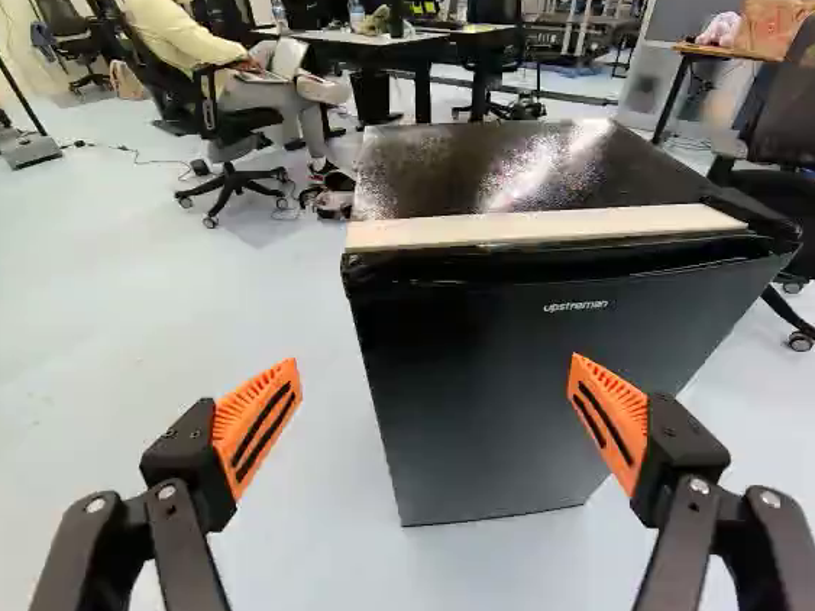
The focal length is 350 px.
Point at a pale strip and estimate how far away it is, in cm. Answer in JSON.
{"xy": [537, 230], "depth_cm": 36.1}
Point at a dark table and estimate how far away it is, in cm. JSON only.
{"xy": [458, 42], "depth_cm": 184.0}
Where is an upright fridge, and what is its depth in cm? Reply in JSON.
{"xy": [537, 362], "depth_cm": 42.8}
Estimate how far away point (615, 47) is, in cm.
504.8
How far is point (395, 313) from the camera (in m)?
0.35
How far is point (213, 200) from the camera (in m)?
2.14
